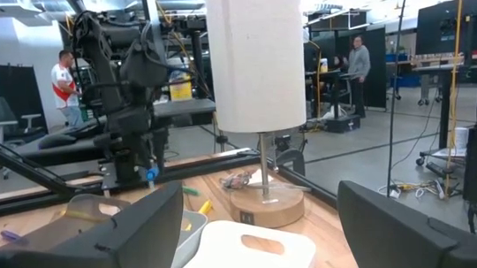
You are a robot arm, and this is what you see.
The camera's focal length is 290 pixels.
The paper-towel roll at [253, 15] sits 34.1 cm from the gripper's fingertips.
